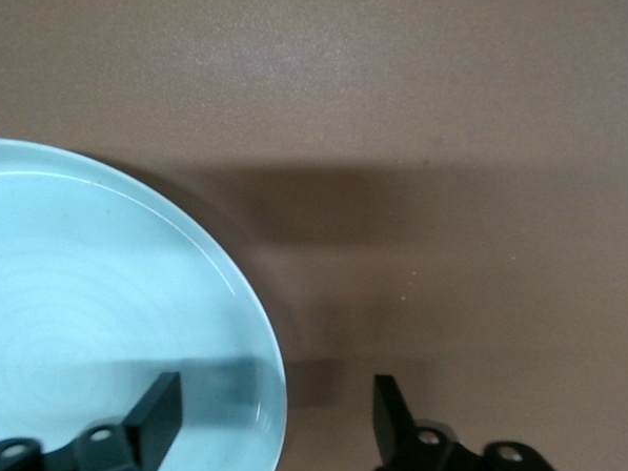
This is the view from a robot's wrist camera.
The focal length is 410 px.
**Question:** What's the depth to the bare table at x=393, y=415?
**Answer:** Approx. 12.2 centimeters

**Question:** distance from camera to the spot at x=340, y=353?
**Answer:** Approx. 15.9 centimeters

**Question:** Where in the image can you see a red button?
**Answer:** No red button visible

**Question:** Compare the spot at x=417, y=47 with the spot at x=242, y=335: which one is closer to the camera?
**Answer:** The spot at x=417, y=47

